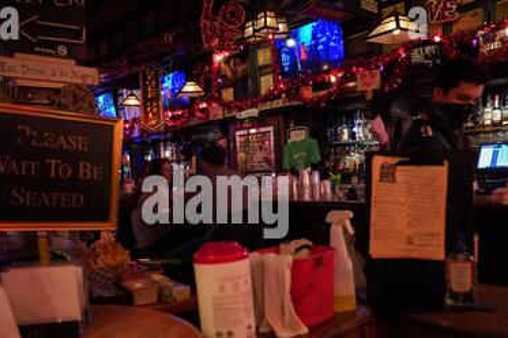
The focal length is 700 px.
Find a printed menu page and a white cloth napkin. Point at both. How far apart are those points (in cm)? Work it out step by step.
Printed menu page: pixel (407, 210), depth ~ 184.4 cm
White cloth napkin: pixel (274, 296), depth ~ 173.6 cm
Offset in the image plane ~ 42.2 cm
Depth offset = 184.4 - 173.6 = 10.8 cm
Total distance = sqrt(offset in the image plane**2 + depth offset**2) = sqrt(42.2**2 + 10.8**2) = 43.6 cm
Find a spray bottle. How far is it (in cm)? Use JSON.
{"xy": [342, 260], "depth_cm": 188.9}
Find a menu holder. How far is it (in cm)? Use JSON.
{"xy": [407, 232], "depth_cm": 184.9}
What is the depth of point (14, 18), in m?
2.77
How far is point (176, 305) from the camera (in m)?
2.16
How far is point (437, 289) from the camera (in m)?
1.86
